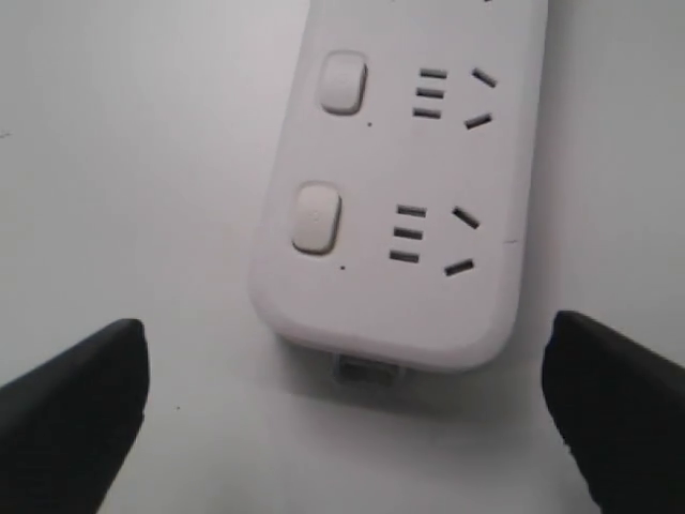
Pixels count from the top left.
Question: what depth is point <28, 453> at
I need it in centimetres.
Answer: Estimated at 7.9cm.

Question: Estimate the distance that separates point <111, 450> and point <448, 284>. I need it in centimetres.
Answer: I get 8.5cm.

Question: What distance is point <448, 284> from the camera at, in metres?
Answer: Around 0.136m.

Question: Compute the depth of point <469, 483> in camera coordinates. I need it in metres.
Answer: Depth: 0.149m.

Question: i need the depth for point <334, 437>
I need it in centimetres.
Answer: Roughly 15.5cm from the viewpoint.

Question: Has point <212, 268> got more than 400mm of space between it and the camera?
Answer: no

